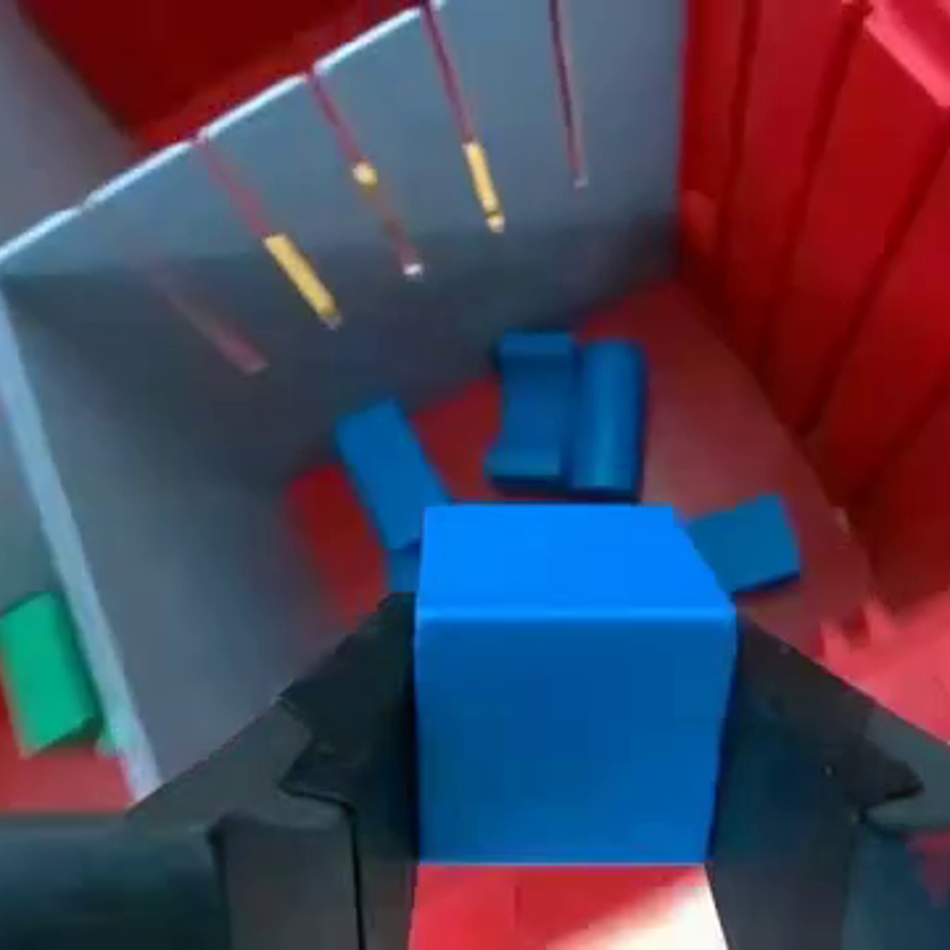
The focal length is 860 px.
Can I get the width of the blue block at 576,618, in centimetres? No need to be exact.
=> I'd put it at 3 cm.
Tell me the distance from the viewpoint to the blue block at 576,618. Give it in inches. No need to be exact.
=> Estimated at 3 in.
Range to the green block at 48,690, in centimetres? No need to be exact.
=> About 35 cm.
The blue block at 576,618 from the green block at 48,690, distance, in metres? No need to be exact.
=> roughly 0.33 m
